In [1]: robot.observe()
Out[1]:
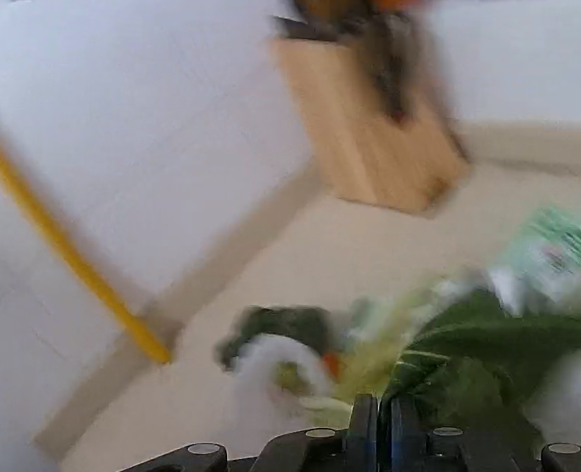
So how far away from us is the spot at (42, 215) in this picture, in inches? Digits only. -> 20.8
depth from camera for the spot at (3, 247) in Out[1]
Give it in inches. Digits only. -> 20.6
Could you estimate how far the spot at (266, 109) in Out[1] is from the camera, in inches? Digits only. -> 25.9
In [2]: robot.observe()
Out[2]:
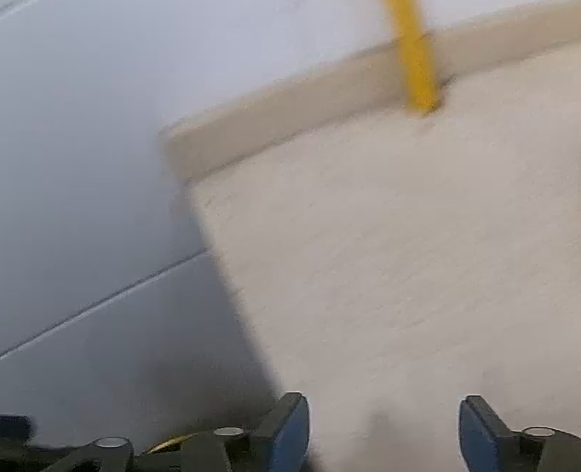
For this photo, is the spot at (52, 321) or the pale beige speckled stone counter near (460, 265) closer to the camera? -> pale beige speckled stone counter near (460, 265)
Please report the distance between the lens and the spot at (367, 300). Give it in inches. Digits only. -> 10.4
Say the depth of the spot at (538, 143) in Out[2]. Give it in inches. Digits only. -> 13.1
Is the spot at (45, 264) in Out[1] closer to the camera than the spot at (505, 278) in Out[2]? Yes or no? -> no
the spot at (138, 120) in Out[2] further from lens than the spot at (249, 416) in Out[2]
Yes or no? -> no
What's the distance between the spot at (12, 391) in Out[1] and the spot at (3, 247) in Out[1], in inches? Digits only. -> 6.4
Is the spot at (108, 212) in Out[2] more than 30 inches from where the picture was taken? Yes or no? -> no
